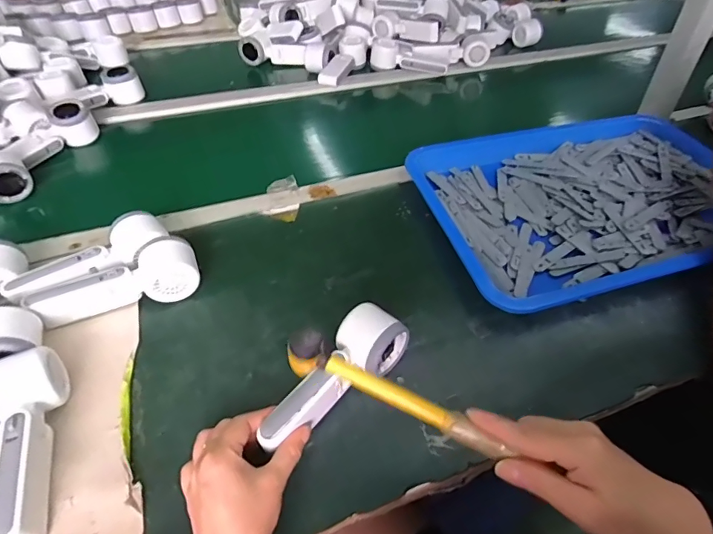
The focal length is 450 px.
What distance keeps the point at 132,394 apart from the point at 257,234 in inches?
9.47

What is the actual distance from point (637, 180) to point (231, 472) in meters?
0.654

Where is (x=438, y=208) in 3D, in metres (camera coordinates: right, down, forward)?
(0.110, -0.078, 0.583)

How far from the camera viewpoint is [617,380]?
0.442 m

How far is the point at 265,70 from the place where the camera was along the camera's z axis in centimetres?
100.6

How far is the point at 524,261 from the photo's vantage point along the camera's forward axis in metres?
0.549

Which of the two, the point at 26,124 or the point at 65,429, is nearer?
the point at 65,429

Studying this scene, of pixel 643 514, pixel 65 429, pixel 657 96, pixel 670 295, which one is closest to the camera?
pixel 643 514

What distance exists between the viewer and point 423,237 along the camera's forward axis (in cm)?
57.7

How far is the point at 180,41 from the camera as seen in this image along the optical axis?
47.75 inches

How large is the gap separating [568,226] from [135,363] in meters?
0.546

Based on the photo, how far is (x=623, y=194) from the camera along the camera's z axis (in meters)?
0.621

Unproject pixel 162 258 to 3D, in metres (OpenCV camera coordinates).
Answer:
(-0.214, -0.009, 0.510)

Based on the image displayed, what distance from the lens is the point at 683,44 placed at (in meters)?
0.692

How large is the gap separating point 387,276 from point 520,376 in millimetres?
183

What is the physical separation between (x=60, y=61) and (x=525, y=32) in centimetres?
100.7

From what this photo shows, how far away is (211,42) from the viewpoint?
4.062 ft

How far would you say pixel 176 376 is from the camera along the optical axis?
0.461 m

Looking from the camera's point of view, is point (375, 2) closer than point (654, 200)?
No

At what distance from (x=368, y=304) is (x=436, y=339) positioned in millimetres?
86

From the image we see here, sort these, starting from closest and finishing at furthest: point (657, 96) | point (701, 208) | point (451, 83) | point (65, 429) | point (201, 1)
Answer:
point (65, 429) → point (701, 208) → point (657, 96) → point (451, 83) → point (201, 1)

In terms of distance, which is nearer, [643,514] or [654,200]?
[643,514]

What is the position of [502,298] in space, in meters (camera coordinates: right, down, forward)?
(0.160, 0.035, 0.479)
